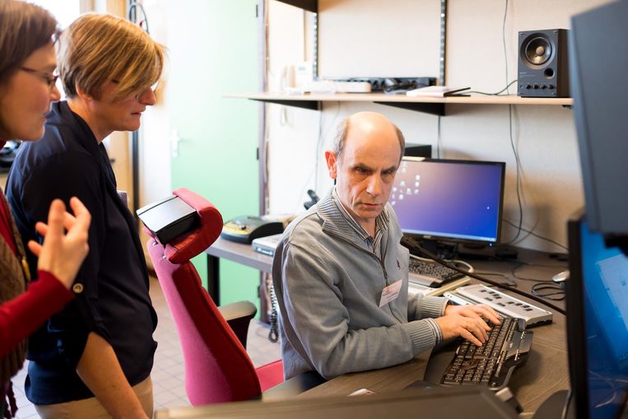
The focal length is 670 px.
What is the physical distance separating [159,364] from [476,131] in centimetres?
190

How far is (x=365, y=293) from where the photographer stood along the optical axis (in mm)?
1585

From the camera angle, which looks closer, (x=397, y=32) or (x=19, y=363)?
(x=19, y=363)

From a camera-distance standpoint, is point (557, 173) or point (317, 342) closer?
point (317, 342)

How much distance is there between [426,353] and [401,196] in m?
1.08

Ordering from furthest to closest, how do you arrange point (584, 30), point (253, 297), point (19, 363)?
1. point (253, 297)
2. point (19, 363)
3. point (584, 30)

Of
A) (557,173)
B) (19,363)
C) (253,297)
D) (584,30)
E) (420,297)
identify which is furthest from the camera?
(253,297)

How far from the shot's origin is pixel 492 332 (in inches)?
63.2

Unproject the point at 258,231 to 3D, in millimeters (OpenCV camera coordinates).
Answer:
(-226, 91, 2760)

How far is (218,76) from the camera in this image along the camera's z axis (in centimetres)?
394

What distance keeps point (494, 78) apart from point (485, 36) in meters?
0.17

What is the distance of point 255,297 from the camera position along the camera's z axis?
3.85m

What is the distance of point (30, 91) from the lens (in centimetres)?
104

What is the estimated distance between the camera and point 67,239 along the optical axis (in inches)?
36.5

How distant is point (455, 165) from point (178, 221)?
4.62 ft

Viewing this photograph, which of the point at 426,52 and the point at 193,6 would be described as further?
the point at 193,6

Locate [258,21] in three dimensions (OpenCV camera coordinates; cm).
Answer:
(-29, -99, 355)

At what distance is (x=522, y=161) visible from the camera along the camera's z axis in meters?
2.59

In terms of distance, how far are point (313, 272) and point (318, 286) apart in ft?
0.11

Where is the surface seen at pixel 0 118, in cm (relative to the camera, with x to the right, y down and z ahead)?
(-48, -14, 103)

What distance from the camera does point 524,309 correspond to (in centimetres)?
184

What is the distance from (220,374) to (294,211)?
6.77ft

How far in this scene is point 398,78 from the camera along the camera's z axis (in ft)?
9.53
